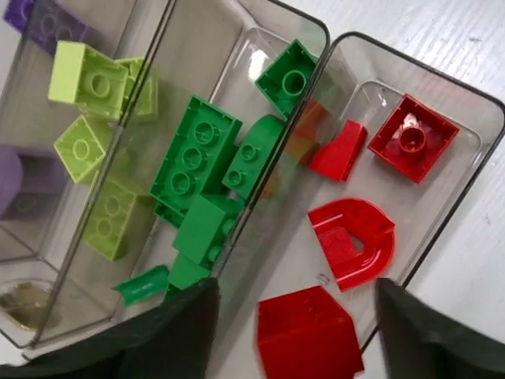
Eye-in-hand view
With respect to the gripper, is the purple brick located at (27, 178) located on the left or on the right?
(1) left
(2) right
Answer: (1)
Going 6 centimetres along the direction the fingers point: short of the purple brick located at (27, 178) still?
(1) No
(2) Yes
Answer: (2)
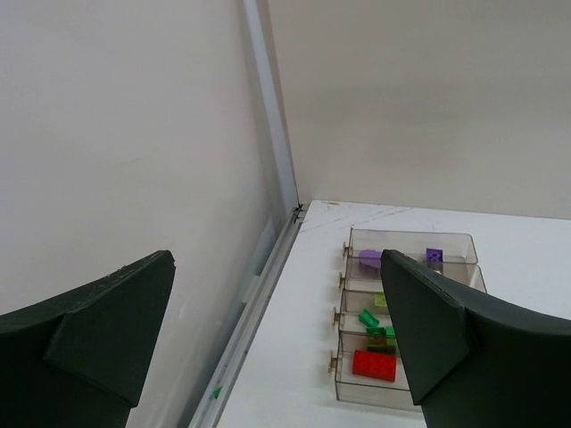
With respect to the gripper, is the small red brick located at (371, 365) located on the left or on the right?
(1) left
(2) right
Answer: (2)
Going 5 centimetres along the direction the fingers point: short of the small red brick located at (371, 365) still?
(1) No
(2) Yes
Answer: (2)
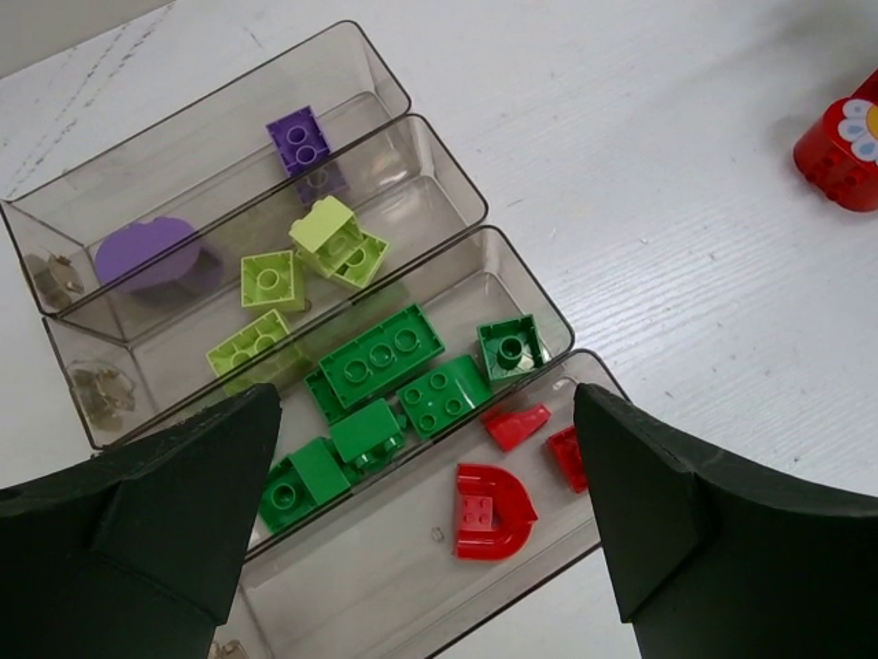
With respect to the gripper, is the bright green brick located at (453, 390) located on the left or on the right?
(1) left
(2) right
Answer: (2)
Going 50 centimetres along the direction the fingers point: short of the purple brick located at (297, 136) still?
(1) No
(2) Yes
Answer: (1)
